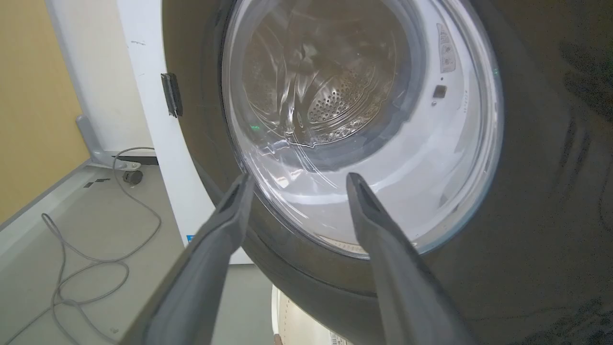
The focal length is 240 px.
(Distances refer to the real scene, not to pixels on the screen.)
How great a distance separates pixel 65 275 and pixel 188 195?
0.46 metres

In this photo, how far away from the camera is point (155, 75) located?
0.35m

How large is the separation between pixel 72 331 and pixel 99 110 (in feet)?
2.46

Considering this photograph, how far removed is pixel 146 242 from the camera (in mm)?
679

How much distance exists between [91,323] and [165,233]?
26.7cm

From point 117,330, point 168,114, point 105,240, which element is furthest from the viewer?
point 105,240

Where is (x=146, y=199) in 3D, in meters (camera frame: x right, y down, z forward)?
(-0.563, 0.118, 0.833)

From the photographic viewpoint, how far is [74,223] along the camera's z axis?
0.73 meters

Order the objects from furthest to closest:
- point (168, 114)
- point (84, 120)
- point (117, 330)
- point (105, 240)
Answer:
point (84, 120)
point (105, 240)
point (117, 330)
point (168, 114)

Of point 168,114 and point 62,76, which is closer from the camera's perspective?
point 168,114

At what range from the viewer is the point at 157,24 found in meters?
0.31

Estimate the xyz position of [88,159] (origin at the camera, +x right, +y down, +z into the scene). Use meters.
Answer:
(-0.828, -0.027, 0.878)

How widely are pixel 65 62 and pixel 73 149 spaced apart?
302 millimetres

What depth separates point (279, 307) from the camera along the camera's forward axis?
0.40 metres

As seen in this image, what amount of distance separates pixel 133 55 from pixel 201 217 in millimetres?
324

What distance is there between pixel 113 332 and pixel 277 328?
394mm

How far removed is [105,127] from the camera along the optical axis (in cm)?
90.8

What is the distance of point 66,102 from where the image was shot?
0.77 metres

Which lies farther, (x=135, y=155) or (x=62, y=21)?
(x=135, y=155)

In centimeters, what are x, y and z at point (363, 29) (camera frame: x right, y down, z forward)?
(9.5, -21.3, 35.9)

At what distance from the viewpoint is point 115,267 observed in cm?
60.6

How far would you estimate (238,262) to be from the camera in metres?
0.60

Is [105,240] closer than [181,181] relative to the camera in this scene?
No
